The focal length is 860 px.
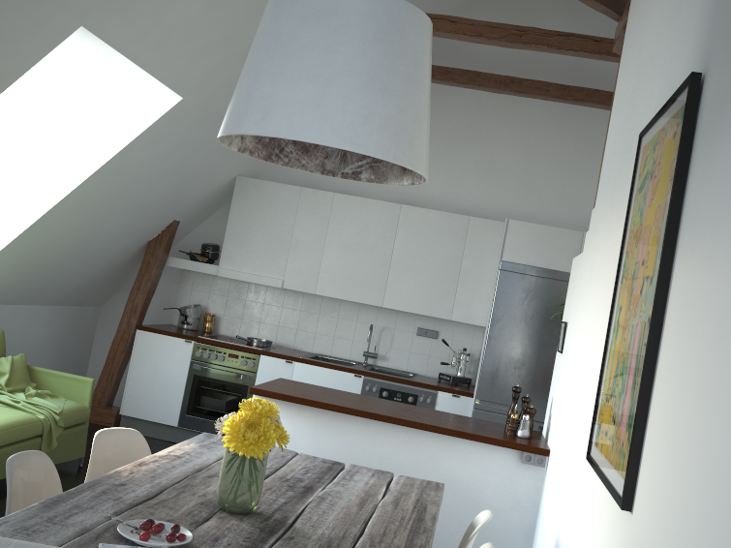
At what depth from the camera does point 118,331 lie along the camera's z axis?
7.55 m

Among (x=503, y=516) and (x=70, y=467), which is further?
(x=70, y=467)

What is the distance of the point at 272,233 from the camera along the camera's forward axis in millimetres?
7561

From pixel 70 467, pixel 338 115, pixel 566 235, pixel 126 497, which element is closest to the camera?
pixel 338 115

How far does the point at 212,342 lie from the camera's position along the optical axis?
7.30m

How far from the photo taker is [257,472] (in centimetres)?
278

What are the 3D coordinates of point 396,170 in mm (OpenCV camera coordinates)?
(110, -365, 3025)

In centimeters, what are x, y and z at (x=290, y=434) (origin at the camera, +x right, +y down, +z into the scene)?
(-42, 90, 485)

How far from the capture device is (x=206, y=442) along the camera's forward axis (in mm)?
3791

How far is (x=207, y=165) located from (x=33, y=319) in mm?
1904

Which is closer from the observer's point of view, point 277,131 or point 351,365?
point 277,131

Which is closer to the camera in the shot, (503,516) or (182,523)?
(182,523)

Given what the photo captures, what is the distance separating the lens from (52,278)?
6797 millimetres

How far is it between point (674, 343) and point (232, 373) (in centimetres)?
548

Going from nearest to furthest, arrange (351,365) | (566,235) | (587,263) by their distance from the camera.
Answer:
(587,263)
(566,235)
(351,365)

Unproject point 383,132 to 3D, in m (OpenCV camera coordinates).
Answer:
(0.05, -0.42, 2.52)

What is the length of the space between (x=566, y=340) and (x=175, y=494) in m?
2.59

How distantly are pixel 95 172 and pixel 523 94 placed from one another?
12.1 ft

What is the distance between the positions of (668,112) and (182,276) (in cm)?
619

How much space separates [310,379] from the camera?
7.16 meters

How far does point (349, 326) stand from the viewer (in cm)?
789

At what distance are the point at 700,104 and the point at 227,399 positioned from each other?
560 centimetres

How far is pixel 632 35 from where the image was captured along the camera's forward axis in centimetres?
418
